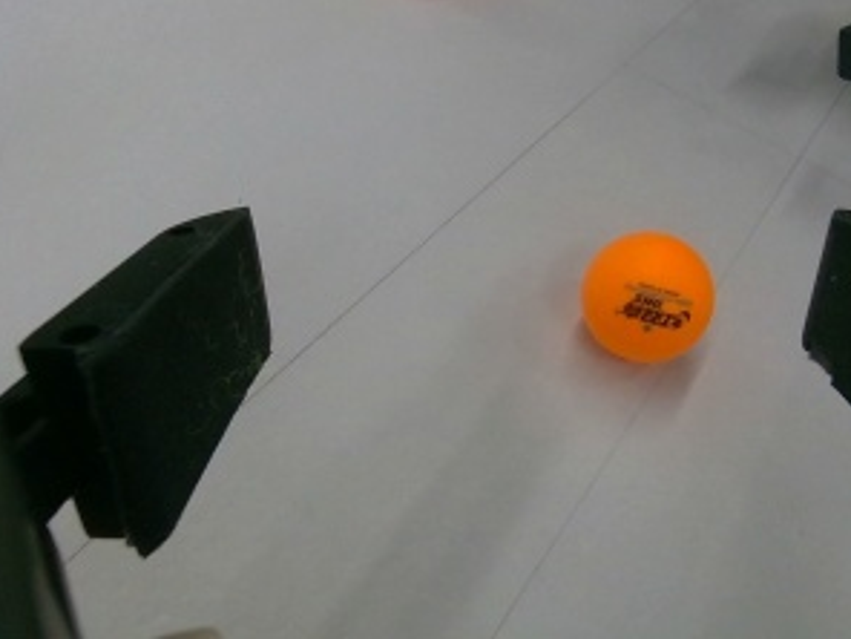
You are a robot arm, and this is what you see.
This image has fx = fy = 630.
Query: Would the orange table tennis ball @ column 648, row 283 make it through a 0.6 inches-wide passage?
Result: No
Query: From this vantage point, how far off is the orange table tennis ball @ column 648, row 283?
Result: 7 inches
